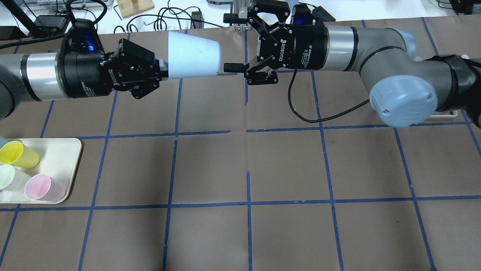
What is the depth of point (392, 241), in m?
0.722
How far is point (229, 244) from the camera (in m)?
0.742
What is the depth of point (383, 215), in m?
0.751
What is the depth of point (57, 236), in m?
0.773
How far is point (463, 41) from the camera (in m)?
0.990
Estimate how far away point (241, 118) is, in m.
0.905
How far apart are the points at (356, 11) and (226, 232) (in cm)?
109.7
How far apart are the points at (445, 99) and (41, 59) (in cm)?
59.5
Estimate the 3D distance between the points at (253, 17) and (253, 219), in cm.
55.6
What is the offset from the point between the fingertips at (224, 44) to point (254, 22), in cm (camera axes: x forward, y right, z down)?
-4.1, 5.1, -2.1
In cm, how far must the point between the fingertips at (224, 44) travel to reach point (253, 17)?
7.3
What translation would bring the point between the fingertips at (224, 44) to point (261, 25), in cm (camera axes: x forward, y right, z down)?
-3.8, 6.3, -1.8
